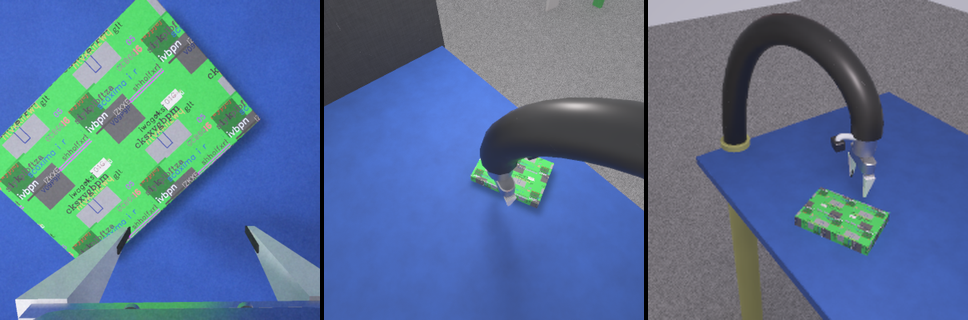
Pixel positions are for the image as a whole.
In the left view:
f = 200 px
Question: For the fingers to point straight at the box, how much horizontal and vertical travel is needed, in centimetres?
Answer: left by 5.4, up by 6.4

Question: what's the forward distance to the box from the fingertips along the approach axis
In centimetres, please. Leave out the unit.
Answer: 3.3

